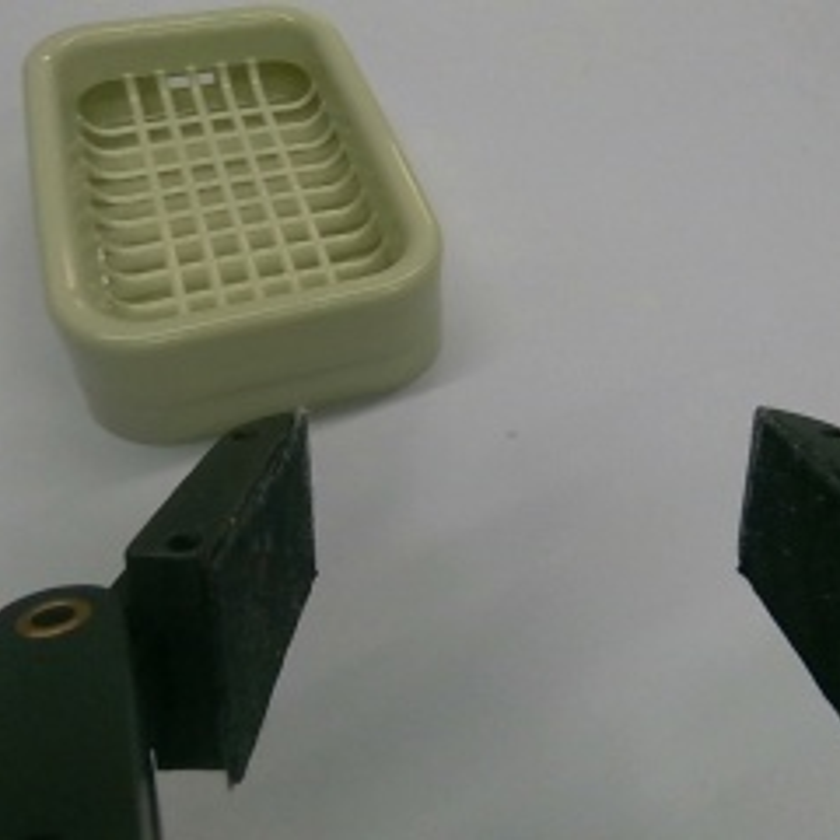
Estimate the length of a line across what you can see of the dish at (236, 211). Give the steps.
Physical size: about 8.4 cm
Opposite edges: (43, 246), (421, 192)
Size in pixels = sqrt((421 - 43)^2 + (246 - 192)^2) = 382 px
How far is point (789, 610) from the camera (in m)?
0.091
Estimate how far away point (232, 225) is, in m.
0.192
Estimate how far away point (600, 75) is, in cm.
27.4
